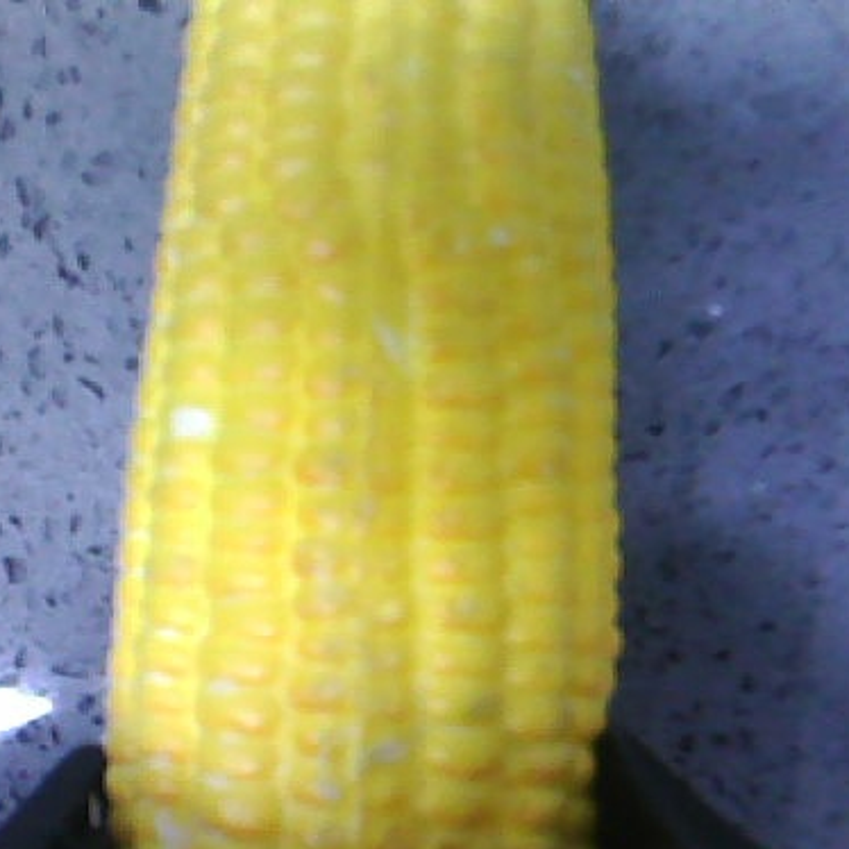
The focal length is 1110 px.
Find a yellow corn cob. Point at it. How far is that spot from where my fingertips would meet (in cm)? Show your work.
Where the fingertips would meet: pixel (357, 825), depth ≈ 11.7 cm
Yellow corn cob: pixel (368, 634), depth ≈ 8.7 cm
Ahead = object depth − fingertip depth = 8.7 − 11.7 = -3.0 cm
Right of the fingertips ≈ 0.0 cm
Down from the fingertips ≈ -2.3 cm
Straight-line distance = √(ahead² + right² + down²) = √((-3.0)² + 0.0² + (-2.3)²) = 3.8 cm
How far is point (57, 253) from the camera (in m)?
0.141
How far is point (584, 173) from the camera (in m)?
0.100
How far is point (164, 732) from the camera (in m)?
0.089
